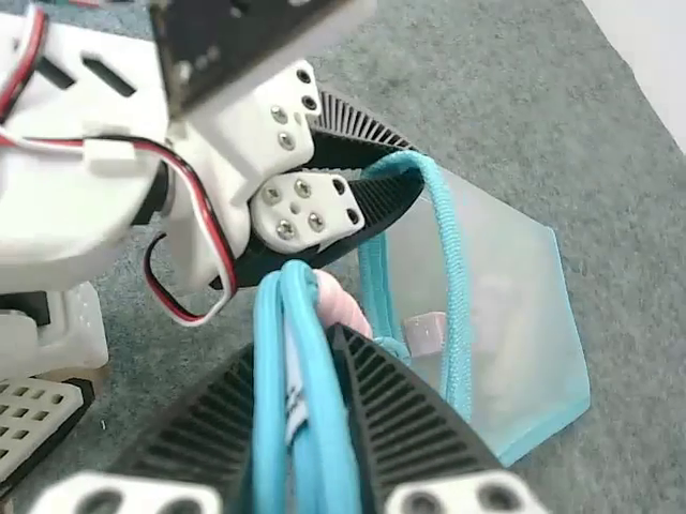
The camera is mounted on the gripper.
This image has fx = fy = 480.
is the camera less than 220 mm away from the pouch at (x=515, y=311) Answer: No
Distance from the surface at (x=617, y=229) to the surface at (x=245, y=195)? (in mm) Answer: Estimated: 355 mm.
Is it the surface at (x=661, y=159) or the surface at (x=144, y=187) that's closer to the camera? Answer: Looks like the surface at (x=144, y=187).
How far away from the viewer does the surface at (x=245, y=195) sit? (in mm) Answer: Its depth is about 142 mm.
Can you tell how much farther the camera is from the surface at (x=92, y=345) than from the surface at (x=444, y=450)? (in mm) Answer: The surface at (x=92, y=345) is farther by 114 mm.
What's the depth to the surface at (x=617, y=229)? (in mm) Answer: That's 396 mm.
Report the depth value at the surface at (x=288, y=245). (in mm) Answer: 155 mm from the camera.
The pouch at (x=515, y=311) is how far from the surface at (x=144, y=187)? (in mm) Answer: Somewhere around 277 mm.
